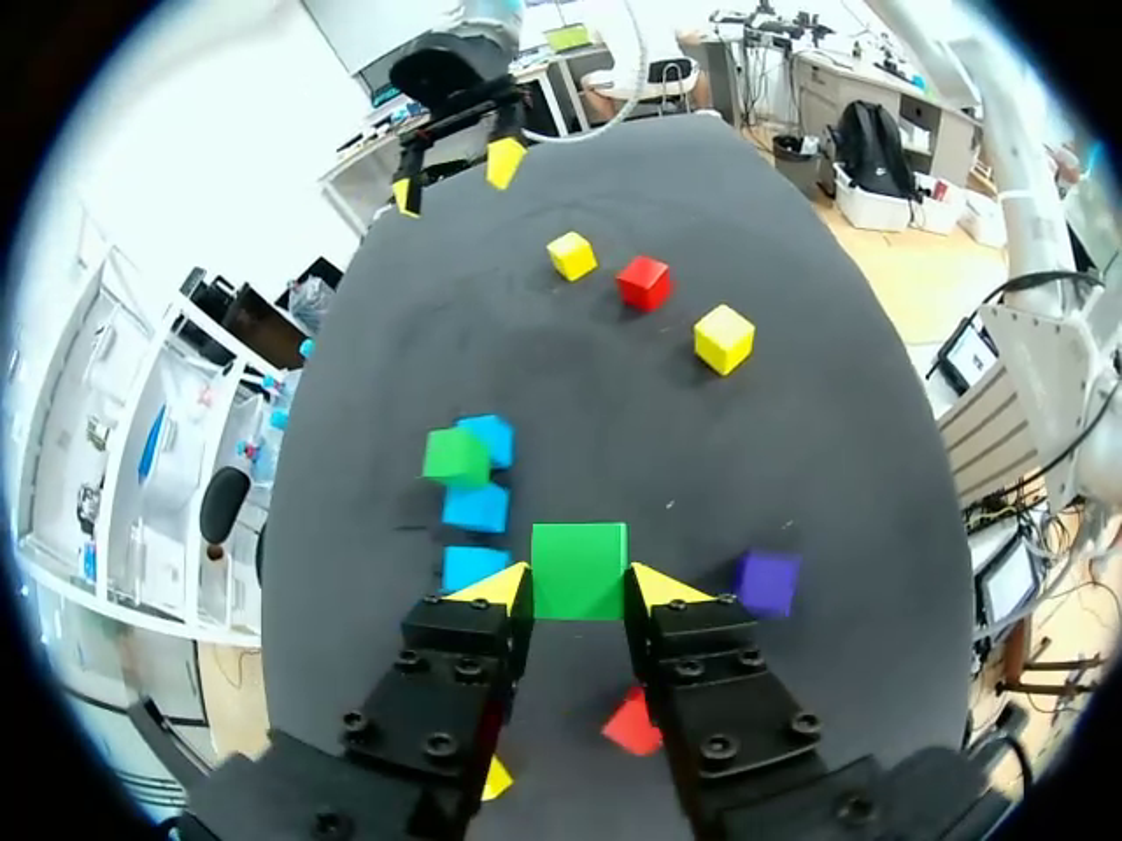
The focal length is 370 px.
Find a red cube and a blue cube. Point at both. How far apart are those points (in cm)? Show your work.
Red cube: pixel (644, 284), depth ~ 26.2 cm
Blue cube: pixel (493, 430), depth ~ 24.7 cm
Offset in the image plane ~ 15.4 cm
Depth offset = 26.2 - 24.7 = 1.5 cm
Straight-line distance = sqrt(offset in the image plane**2 + depth offset**2) = sqrt(15.4**2 + 1.5**2) = 15.5 cm
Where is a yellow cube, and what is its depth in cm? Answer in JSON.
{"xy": [723, 333], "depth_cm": 22.4}
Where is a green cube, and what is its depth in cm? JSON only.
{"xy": [579, 559], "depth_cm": 10.9}
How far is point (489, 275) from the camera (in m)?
0.366
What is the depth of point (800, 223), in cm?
28.7
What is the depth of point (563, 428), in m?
0.264
